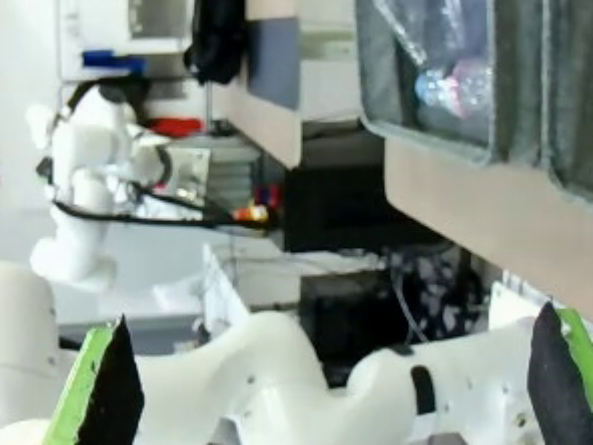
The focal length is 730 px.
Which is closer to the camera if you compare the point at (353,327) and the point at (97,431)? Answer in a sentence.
It's the point at (97,431).
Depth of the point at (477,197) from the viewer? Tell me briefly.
Estimated at 76.7 centimeters.
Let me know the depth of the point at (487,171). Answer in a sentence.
The depth is 74.5 centimeters.
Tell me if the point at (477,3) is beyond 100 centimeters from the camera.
nope
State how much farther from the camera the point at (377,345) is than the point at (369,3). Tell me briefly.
By about 231.8 centimeters.
